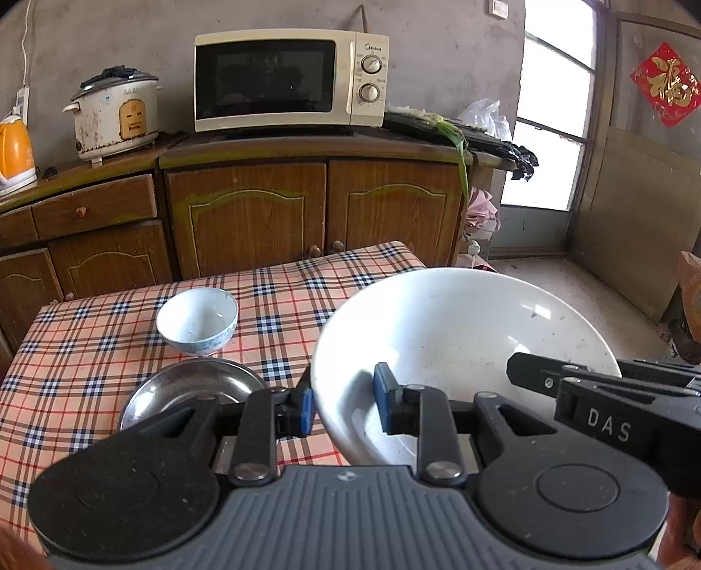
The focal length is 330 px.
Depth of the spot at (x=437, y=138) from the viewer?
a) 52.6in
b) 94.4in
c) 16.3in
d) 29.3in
d
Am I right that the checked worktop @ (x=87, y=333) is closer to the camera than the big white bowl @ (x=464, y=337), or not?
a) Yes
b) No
b
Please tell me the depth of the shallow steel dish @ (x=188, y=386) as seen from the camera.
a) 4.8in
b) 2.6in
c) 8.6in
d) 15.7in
d
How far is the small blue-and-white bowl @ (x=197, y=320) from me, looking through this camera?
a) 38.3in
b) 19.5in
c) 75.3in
b
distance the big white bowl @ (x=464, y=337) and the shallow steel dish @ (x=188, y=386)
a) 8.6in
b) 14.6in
b
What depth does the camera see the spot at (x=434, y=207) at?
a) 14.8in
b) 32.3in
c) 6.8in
b
